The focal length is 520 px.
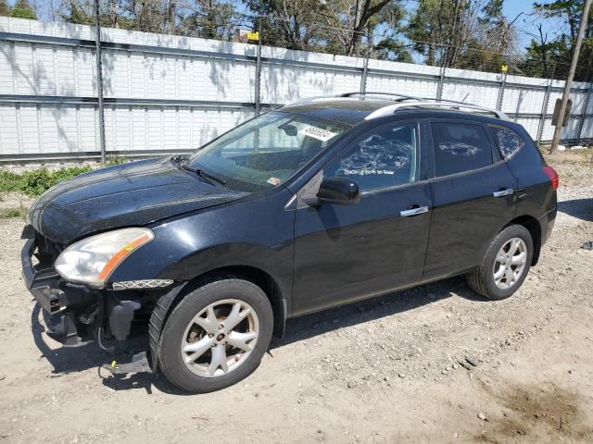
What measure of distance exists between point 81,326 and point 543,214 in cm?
415

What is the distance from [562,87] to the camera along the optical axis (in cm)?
1769

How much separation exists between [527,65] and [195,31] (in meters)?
18.3

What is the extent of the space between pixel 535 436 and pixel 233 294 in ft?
6.53

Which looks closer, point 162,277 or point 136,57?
point 162,277

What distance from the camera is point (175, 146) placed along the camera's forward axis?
413 inches

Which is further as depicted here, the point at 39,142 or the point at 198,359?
the point at 39,142

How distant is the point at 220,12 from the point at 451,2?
17835mm

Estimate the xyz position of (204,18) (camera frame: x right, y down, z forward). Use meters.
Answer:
(-2.60, -5.77, 14.65)

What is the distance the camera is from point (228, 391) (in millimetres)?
3320

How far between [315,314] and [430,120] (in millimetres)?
1857

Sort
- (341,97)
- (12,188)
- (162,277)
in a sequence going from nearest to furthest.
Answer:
(162,277) → (341,97) → (12,188)

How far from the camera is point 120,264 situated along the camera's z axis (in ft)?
9.37

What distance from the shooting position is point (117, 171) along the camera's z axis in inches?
162

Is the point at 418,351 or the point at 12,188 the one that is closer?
the point at 418,351

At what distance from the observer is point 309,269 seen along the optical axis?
11.4 ft

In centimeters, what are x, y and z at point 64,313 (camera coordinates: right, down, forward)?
(-131, 52, 294)

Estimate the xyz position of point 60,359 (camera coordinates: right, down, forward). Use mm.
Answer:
(-1614, 942, 3553)

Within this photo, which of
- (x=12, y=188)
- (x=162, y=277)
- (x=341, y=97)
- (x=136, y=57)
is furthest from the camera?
(x=136, y=57)

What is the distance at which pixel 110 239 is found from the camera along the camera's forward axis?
294 centimetres

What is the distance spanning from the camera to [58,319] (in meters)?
3.00

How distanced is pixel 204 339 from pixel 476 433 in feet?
5.66

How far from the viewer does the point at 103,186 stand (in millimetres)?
3648
